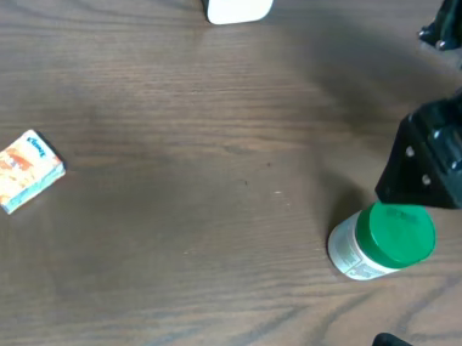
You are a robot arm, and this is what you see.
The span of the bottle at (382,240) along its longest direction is 10.2 cm.
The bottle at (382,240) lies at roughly 35.1 cm from the camera.
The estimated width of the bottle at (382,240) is 6.4 cm.
